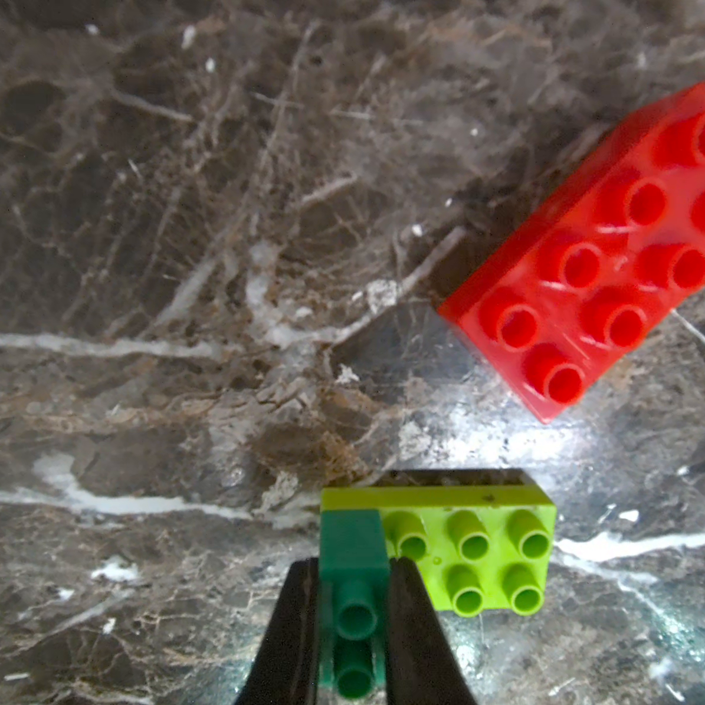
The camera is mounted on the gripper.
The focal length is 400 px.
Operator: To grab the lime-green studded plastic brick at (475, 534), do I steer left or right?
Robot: Right.
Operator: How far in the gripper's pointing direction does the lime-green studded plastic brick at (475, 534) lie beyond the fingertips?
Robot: 0.8 cm.
